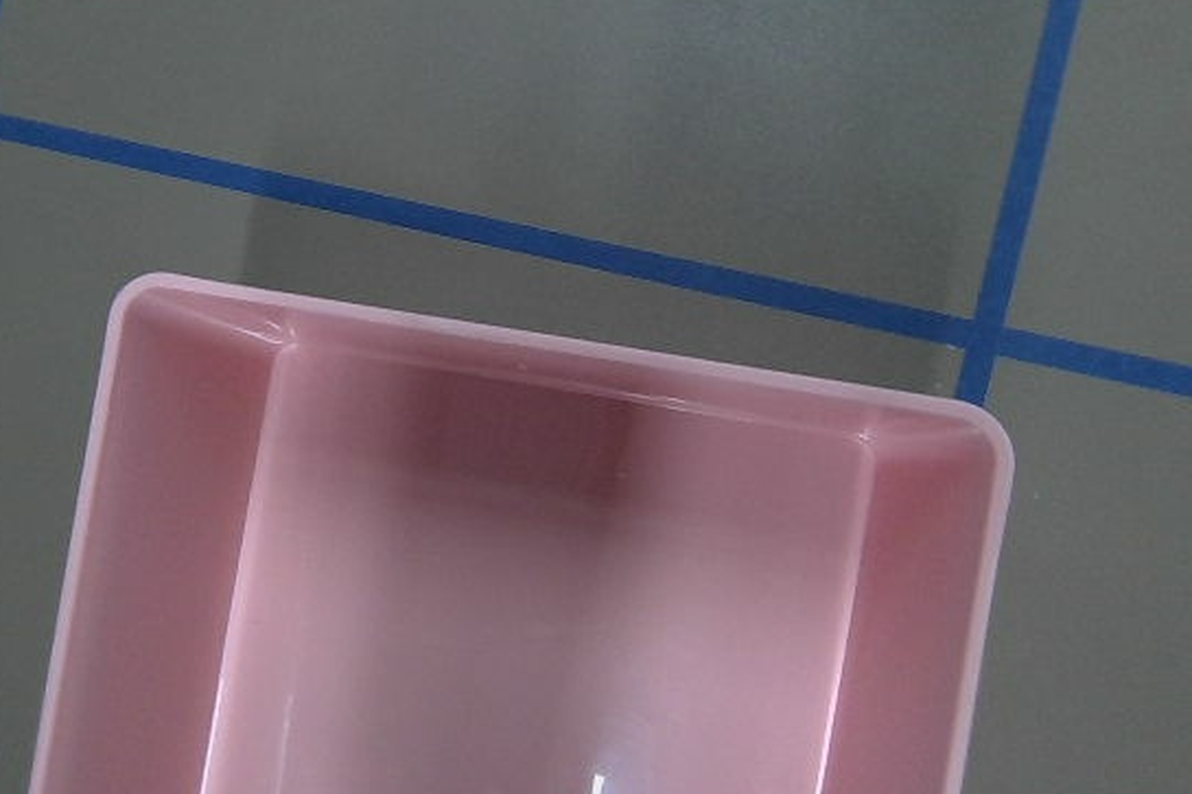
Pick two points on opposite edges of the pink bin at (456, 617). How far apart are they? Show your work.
Actual size ~ 24.7 cm
Edge pixels: (64, 592), (964, 735)
Apparent size = sqrt((964 - 64)**2 + (735 - 592)**2) = 911 px
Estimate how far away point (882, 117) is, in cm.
36.0
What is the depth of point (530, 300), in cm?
37.7
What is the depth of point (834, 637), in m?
0.355
